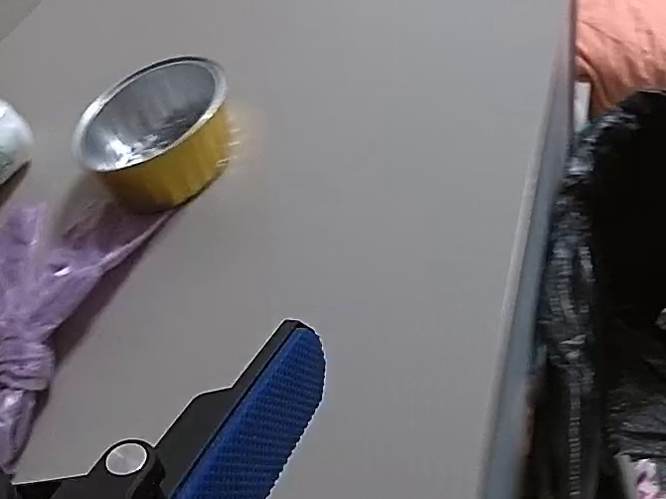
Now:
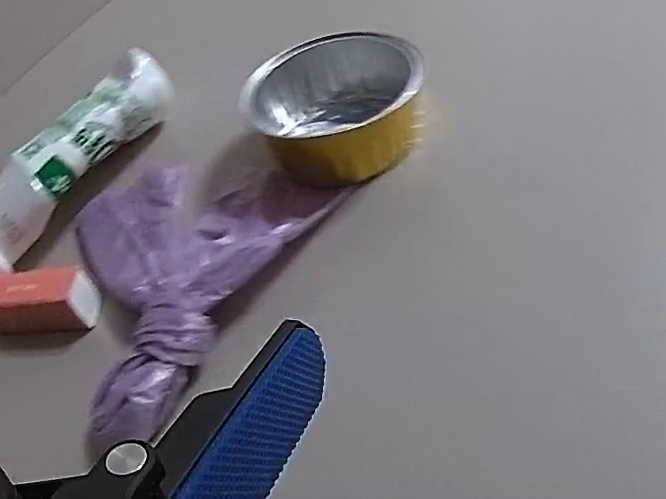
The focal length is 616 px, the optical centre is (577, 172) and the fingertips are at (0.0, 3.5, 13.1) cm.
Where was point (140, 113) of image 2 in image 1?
[2, 159]
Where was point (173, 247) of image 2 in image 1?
[27, 282]
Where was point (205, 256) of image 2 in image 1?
[44, 289]
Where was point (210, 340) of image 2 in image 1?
[51, 365]
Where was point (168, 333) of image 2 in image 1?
[14, 362]
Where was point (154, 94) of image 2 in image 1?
[13, 139]
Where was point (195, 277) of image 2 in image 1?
[35, 310]
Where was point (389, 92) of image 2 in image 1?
[196, 115]
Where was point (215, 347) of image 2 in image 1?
[58, 371]
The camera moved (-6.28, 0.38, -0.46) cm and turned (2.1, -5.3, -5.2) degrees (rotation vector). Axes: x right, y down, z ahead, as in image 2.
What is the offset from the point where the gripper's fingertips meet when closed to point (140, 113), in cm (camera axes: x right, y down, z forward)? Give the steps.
In image 1: (2, 159)
Lens distortion: too large to triangulate
Depth by eye ≈ 24.6 cm
Right of the camera ≈ -21.5 cm
Down from the camera ≈ -2.9 cm
From the fingertips = (right, down, depth) - fingertips = (-21.5, -2.9, 24.6) - (0.0, 3.5, 13.1) = (-21.5, -6.4, 11.5) cm
Is that point where the fingertips would close? no
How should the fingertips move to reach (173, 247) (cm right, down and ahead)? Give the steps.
In image 1: (27, 282)
Lens distortion: too large to triangulate
Depth by eye ≈ 20.9 cm
Right of the camera ≈ -16.4 cm
Down from the camera ≈ 3.0 cm
From the fingertips = (right, down, depth) - fingertips = (-16.4, 3.0, 20.9) - (0.0, 3.5, 13.1) = (-16.4, -0.5, 7.8) cm
Is that point where the fingertips would close? no
